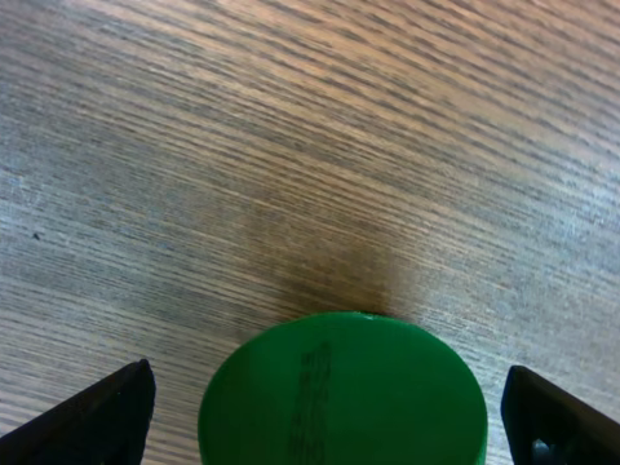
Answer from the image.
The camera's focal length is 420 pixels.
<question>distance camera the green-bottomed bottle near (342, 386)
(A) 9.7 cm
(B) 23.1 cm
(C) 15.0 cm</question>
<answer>A</answer>
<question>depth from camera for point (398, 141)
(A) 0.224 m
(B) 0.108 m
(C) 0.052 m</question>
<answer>B</answer>
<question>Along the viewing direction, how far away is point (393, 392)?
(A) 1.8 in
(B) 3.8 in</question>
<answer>B</answer>
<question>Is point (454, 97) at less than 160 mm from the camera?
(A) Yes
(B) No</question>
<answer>A</answer>
